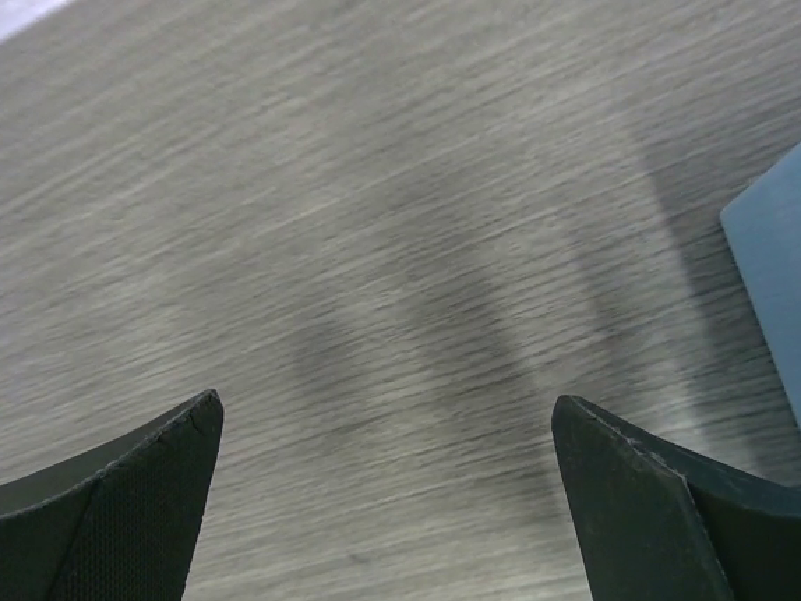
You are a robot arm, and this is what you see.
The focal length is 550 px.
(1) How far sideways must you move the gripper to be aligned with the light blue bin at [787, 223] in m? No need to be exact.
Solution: 0.08 metres to the right
